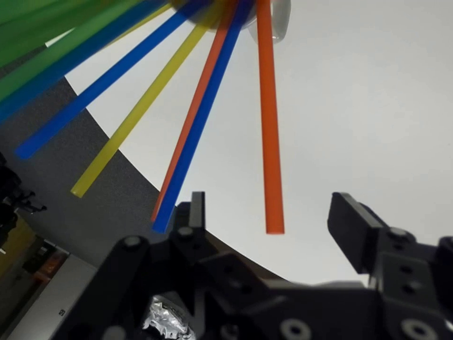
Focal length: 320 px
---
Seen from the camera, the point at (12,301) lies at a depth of five hundred fifty-six centimetres.
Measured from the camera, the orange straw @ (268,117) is sixteen centimetres away.
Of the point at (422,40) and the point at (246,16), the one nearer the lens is the point at (246,16).
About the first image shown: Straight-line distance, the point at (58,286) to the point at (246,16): six hundred seventy-four centimetres.
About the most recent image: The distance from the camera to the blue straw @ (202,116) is twenty centimetres.
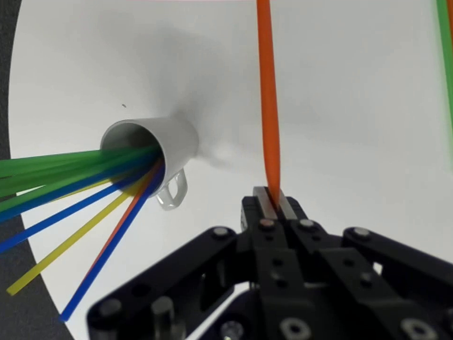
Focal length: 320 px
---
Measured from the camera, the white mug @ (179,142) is thirty-six centimetres away.
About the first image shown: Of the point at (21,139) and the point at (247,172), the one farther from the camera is the point at (21,139).
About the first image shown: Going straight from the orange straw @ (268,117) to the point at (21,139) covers three hundred thirty-three centimetres.
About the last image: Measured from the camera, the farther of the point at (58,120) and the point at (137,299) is the point at (58,120).
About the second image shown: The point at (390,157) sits thirty-five centimetres from the camera.
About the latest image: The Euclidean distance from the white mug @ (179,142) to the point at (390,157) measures twenty-three centimetres.
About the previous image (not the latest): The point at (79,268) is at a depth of five hundred ninety-one centimetres.
